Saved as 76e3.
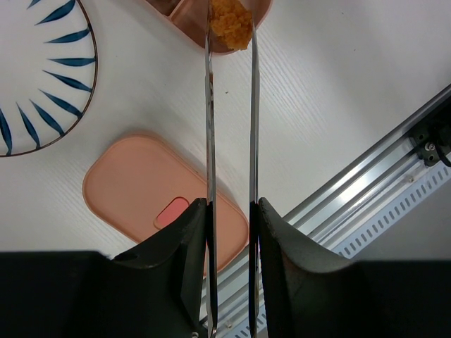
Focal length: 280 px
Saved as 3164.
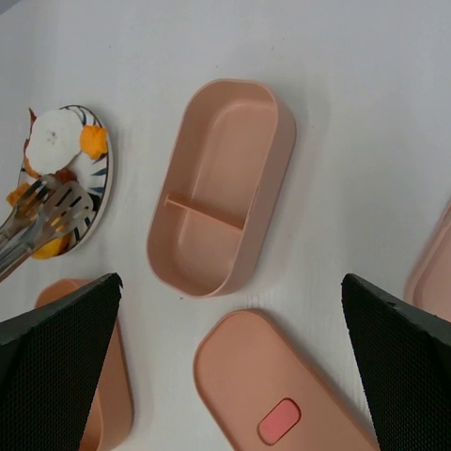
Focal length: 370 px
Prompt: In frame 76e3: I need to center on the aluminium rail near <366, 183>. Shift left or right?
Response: right

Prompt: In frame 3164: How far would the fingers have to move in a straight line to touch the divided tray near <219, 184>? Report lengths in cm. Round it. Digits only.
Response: 22

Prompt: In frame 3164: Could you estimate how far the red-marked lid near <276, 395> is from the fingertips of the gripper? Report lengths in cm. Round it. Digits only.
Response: 19

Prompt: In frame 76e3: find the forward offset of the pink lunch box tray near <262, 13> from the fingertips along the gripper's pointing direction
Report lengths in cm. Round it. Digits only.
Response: 22

